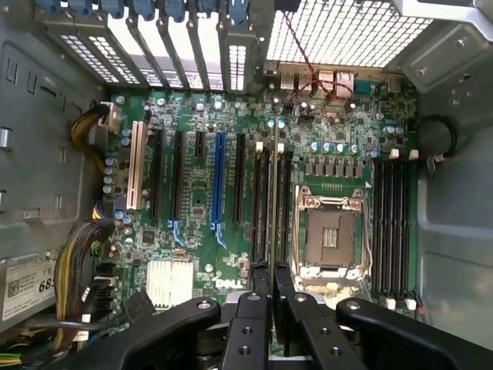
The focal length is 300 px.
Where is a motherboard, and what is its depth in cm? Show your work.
Position in the image: (223, 183)
Opposite edges: (103, 197), (415, 192)
Span in the image = √((415 - 103)² + (197 - 192)²) = 312 px
Physical span ≈ 31.9 cm
Depth = focal length · physical span / span in the image = 300 · 31.9 / 312 = 30.7 cm
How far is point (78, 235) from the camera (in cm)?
22.0
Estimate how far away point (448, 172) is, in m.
0.27
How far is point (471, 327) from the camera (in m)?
0.24
